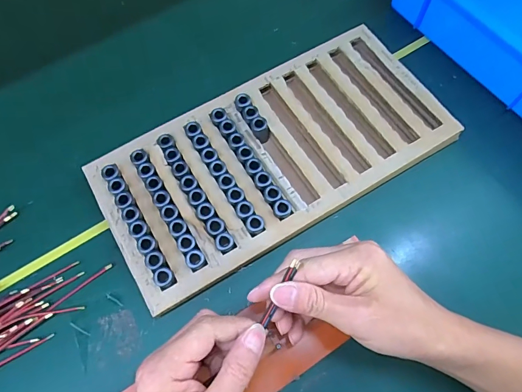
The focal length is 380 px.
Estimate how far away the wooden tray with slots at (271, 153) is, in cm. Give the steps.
Edge pixels: (117, 244), (422, 84)
Actual size: about 36.8 cm
Apparent size = sqrt((422 - 117)^2 + (244 - 84)^2) = 344 px
Distance = focal length * actual size / apparent size = 380 * 36.8 / 344 = 40.7 cm
